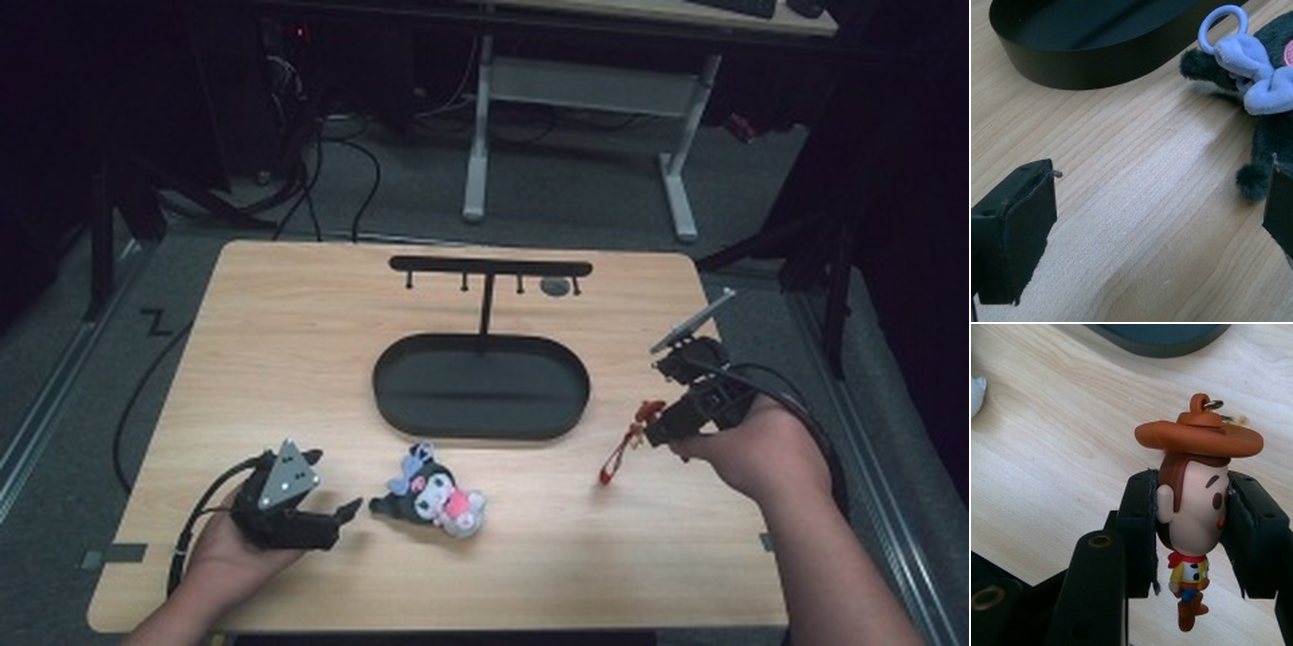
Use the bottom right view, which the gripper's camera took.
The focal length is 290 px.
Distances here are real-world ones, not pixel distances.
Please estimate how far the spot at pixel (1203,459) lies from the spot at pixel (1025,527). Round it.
~0.23 meters
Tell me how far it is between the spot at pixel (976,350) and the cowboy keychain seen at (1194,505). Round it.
~0.27 meters
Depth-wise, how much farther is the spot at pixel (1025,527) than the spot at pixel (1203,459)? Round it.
~0.19 meters
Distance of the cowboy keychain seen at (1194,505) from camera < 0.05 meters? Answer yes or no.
No
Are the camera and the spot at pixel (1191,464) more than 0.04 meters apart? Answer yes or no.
Yes
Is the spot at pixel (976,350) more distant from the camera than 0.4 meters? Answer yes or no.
No
